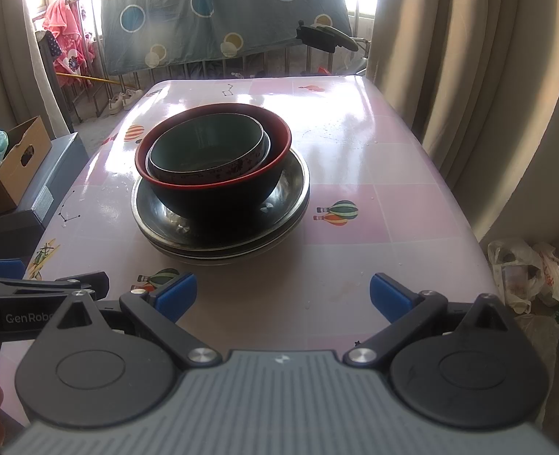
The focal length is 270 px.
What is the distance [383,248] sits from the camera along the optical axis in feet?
0.975

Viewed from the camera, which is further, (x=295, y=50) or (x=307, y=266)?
(x=295, y=50)

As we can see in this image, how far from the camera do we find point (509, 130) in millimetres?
594

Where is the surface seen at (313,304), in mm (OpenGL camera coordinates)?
(32, -74, -255)

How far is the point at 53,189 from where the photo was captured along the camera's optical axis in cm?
54.1

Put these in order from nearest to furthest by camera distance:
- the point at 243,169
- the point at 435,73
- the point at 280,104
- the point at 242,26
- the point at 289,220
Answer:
the point at 243,169, the point at 289,220, the point at 280,104, the point at 435,73, the point at 242,26

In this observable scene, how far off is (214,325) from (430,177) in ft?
1.205

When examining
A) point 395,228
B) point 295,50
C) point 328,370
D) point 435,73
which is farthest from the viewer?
point 295,50

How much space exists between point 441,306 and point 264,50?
1.937 m

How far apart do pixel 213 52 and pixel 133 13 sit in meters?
0.717

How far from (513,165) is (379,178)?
645 millimetres

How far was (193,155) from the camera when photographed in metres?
0.282

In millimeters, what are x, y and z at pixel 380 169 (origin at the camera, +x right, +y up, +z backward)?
(151, 85, -387)

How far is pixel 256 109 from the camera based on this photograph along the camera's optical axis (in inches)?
11.90

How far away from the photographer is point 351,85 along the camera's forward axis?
23.94 inches

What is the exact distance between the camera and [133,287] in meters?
0.263

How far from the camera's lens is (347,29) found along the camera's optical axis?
141.9 cm

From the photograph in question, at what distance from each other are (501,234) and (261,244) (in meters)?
0.970

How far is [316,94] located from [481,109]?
0.615 m

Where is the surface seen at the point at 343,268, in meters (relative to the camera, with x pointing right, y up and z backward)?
(0.067, -0.044, -0.281)

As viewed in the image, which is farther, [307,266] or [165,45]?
[165,45]

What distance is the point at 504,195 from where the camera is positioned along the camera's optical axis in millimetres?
667

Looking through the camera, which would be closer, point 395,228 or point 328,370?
point 328,370
